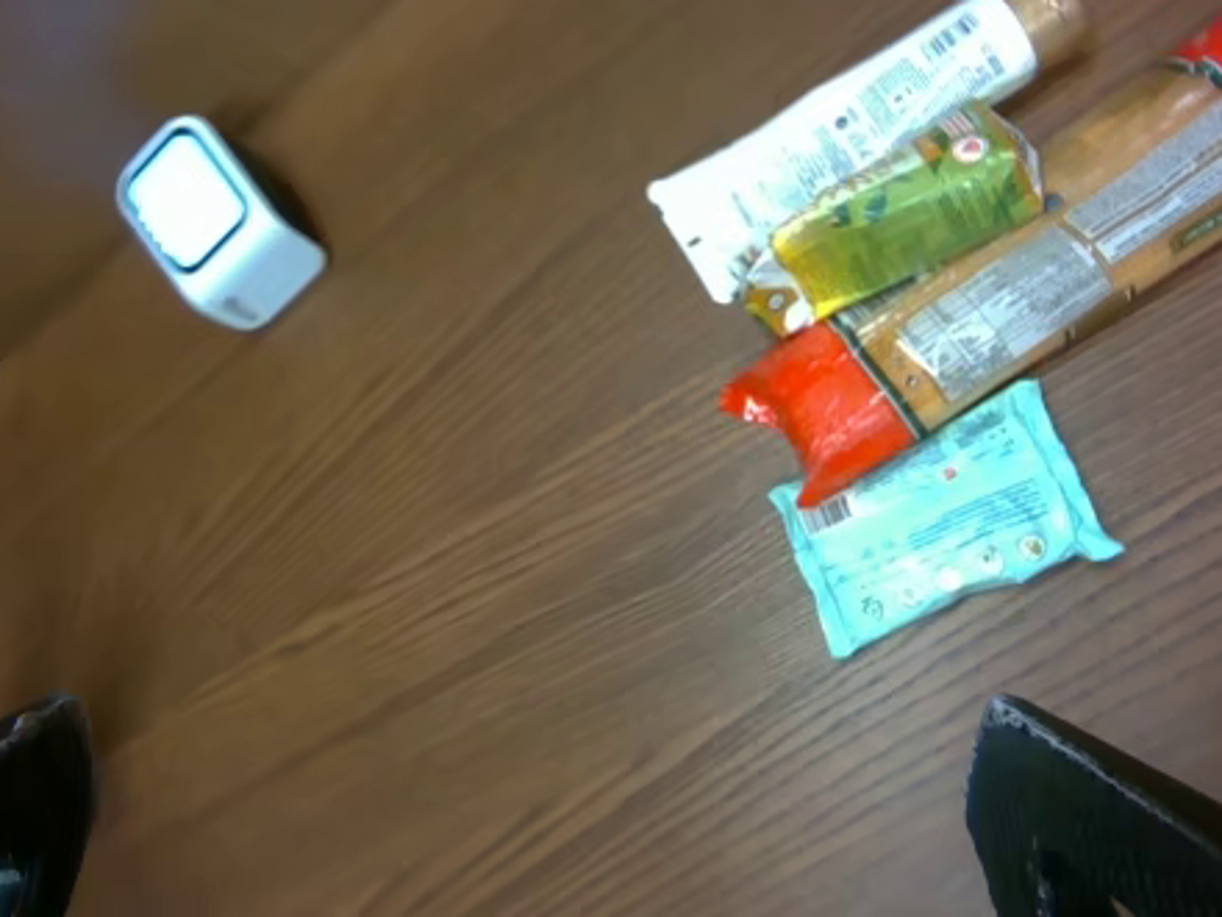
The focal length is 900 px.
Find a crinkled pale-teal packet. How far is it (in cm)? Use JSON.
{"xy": [970, 515], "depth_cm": 40.0}
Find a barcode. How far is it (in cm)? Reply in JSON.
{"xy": [945, 40], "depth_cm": 41.9}
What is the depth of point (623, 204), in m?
0.535
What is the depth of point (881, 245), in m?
0.410
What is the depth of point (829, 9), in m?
0.495
